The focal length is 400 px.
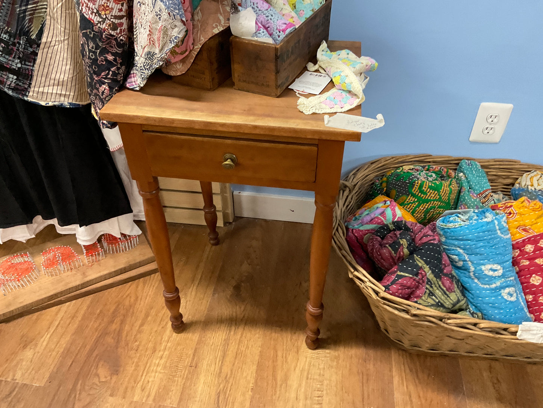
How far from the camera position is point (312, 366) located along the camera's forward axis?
104 centimetres

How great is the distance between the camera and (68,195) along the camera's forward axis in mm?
1189

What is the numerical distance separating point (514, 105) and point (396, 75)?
13.7 inches

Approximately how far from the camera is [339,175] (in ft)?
2.49

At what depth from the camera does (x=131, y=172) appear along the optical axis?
2.71ft

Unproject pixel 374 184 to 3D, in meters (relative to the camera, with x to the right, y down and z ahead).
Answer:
(0.32, -0.06, 1.25)

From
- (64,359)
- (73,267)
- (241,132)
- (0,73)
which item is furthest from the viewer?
(73,267)

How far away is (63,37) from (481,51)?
1.03m

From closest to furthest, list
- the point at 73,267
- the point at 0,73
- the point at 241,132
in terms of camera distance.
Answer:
the point at 241,132
the point at 0,73
the point at 73,267

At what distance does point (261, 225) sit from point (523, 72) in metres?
0.91

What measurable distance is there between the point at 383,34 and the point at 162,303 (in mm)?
973

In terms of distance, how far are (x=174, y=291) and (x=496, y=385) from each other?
33.0 inches

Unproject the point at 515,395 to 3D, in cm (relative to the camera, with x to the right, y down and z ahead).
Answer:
(59, 46, 98)

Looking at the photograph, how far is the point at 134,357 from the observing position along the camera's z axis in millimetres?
1062

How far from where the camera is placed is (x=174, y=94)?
0.79 m

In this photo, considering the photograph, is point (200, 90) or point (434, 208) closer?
point (200, 90)

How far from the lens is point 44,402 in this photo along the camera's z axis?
0.98 metres

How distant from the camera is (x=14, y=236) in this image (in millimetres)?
1300

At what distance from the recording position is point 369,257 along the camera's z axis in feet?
3.54

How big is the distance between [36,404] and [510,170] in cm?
145

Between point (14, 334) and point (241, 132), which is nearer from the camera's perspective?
point (241, 132)

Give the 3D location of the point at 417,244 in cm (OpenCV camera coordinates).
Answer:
(37, 10, 104)
